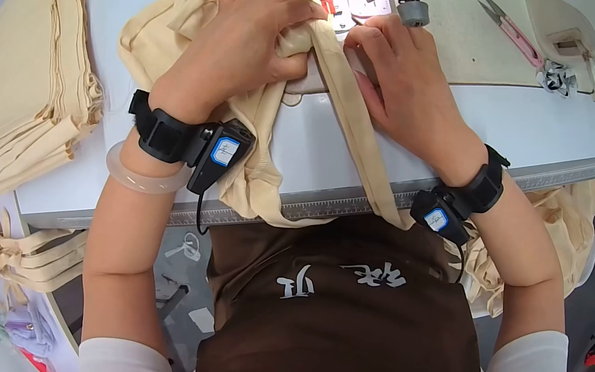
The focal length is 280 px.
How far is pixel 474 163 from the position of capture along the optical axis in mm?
207

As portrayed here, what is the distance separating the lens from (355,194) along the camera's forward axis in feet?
0.913

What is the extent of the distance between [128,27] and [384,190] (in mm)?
308

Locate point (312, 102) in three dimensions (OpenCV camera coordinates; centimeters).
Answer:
(1.5, -7.8, 25.4)

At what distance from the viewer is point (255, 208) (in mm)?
261

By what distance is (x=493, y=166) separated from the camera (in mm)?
207

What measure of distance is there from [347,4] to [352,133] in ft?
0.426

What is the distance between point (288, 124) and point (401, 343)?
21.2cm

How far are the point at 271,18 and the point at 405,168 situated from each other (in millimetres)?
180

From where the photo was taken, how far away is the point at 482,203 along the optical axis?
0.212 metres

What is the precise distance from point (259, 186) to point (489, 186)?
215 mm

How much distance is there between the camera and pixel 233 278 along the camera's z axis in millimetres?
417

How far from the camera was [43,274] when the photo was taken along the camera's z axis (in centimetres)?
33.7

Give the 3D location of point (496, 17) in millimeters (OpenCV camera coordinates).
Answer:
(230, -183, 212)

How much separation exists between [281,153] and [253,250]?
207mm

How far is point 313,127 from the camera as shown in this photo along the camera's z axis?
0.258 metres

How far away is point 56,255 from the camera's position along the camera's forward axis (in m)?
0.364

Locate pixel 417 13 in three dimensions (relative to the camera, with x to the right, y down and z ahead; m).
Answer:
(0.066, -0.090, 0.119)
